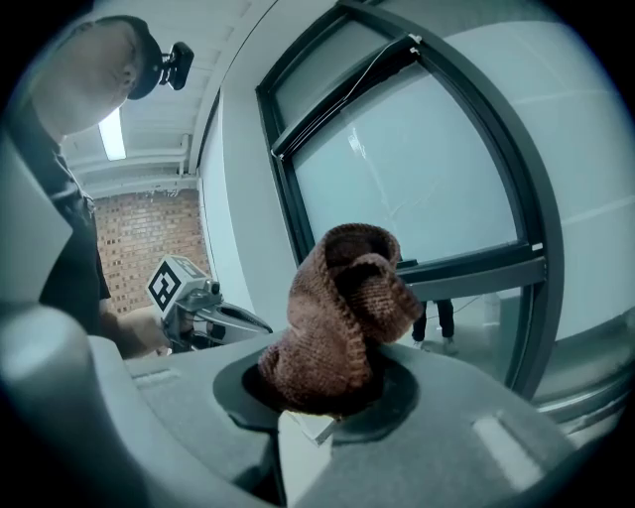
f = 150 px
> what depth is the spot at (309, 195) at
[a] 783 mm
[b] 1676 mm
a
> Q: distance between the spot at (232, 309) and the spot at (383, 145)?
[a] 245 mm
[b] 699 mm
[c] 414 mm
b
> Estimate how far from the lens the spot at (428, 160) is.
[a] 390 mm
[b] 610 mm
a
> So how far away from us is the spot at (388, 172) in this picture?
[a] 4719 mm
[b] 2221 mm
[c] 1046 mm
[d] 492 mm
d
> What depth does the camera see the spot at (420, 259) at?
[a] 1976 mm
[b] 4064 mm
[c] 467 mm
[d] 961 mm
c
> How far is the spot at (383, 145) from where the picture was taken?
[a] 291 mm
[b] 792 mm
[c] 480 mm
c
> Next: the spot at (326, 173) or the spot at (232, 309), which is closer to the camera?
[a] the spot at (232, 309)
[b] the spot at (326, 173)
a
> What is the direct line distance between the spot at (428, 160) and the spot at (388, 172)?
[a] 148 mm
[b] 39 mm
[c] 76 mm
a
